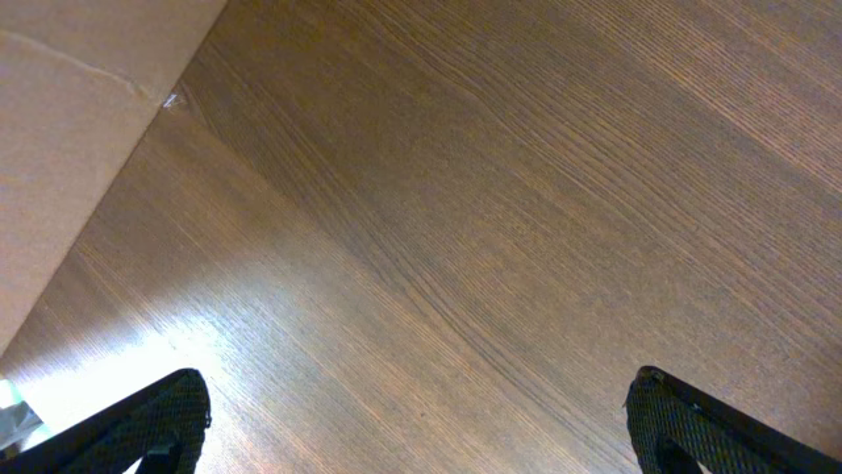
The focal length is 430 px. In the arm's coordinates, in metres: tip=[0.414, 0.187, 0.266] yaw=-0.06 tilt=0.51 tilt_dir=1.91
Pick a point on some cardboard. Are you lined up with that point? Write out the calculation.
Cardboard: pixel (95, 53)
Where the gripper would land: (491, 282)
Offset right in the image ≈ -0.331 m
Offset up in the image ≈ 0.191 m
Image right, in the arm's axes = (cos(yaw), sin(yaw)) = (cos(-0.06), sin(-0.06)) = (0.998, -0.060)
Image up, in the arm's axes = (-sin(yaw), cos(yaw)) = (0.060, 0.998)
Move = offset right × image right + offset up × image up = -0.331 × (0.998, -0.060) + 0.191 × (0.060, 0.998) = (-0.319, 0.210) m
Goal = tip + move = (0.414, 0.187) + (-0.319, 0.210) = (0.095, 0.397) m
Distance to move = √((-0.319)² + 0.210²) = 0.382 m
Lined up (within 0.02 m)? 0.382 ≥ 0.02, so no
